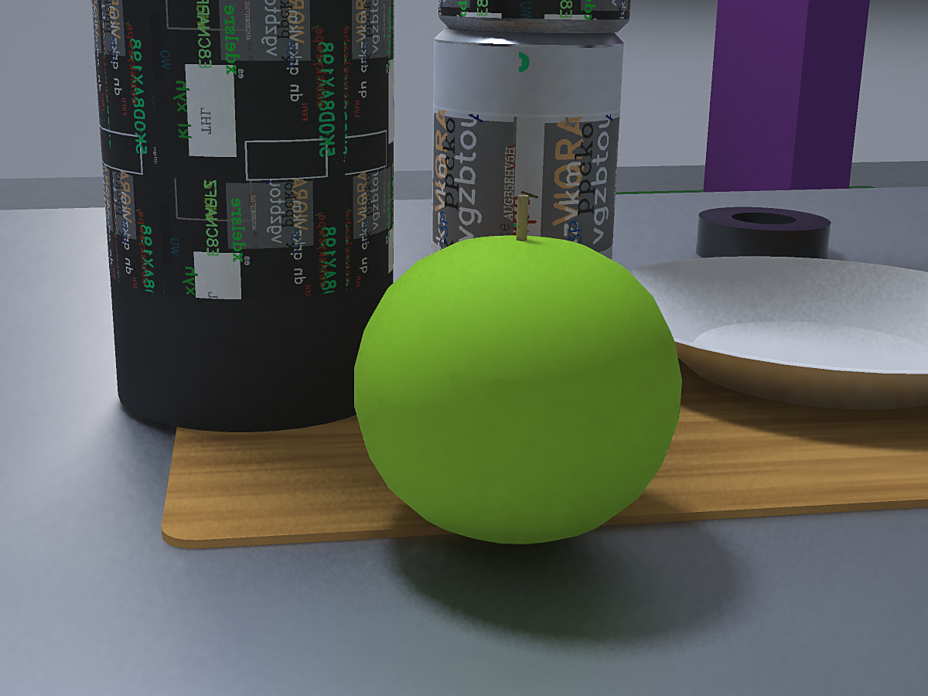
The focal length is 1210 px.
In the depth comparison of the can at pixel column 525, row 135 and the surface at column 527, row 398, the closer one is the surface at column 527, row 398.
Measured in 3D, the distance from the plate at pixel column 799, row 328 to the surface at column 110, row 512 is 27.0 cm.
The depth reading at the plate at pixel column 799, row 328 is 45.8 cm.
